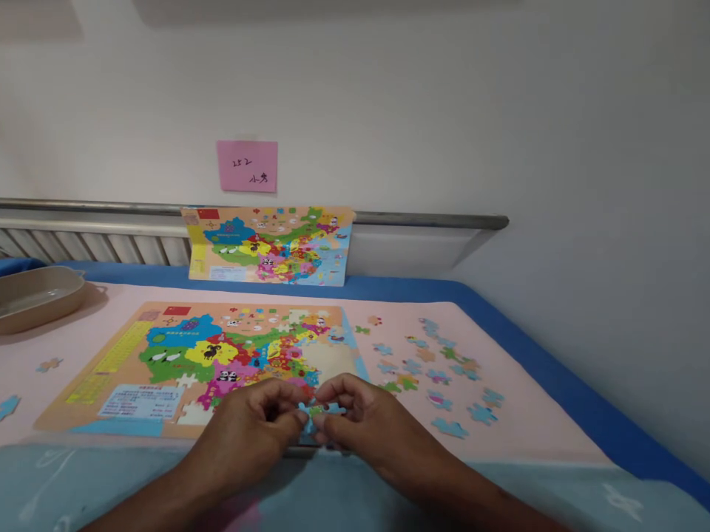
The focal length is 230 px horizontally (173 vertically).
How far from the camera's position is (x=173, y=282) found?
0.523m

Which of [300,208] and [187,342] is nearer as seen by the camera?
[187,342]

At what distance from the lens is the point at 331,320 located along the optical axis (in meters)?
0.498

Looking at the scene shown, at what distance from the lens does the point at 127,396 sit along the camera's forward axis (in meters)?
0.243

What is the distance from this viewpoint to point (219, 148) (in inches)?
18.65

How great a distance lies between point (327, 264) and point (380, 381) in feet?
1.161

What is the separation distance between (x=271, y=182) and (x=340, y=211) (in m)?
0.199

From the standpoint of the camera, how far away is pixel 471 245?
778 millimetres

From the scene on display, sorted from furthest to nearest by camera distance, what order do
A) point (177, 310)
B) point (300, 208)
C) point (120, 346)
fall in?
point (300, 208)
point (177, 310)
point (120, 346)

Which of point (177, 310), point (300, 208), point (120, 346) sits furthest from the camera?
point (300, 208)

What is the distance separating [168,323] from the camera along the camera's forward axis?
380 mm

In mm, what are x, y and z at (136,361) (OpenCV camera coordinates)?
(-348, 214, 290)

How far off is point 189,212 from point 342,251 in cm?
41.0

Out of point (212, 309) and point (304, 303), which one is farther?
point (304, 303)

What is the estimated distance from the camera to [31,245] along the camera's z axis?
1.540 ft

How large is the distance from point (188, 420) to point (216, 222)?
515 millimetres

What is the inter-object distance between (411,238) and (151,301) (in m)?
0.714

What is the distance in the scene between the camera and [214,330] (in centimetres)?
39.2

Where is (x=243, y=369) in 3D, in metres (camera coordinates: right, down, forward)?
(-0.168, 0.220, 0.333)

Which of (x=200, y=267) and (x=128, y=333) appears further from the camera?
(x=200, y=267)

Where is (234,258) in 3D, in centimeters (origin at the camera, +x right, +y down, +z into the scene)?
(-32.0, -2.9, 58.0)

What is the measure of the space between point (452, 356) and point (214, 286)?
54.3cm

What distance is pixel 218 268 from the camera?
1.867 ft
